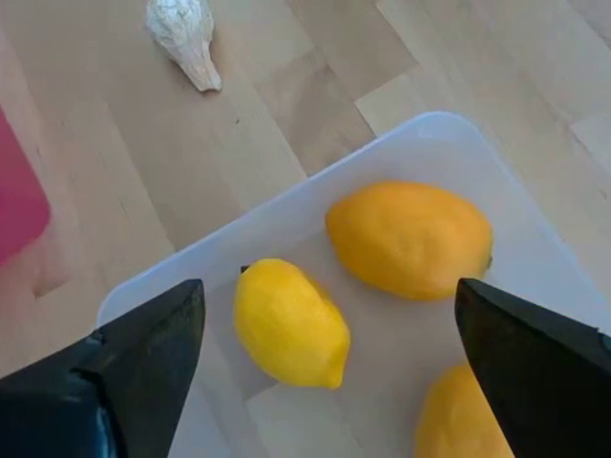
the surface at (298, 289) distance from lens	7.6 inches
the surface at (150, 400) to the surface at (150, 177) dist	8.4 inches
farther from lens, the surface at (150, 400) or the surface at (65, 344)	The surface at (65, 344)
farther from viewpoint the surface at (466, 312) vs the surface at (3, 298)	The surface at (3, 298)
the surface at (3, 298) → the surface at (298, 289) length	8.1 inches
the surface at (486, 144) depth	9.5 inches
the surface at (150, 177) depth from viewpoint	10.4 inches
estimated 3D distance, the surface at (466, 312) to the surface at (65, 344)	9.5 inches
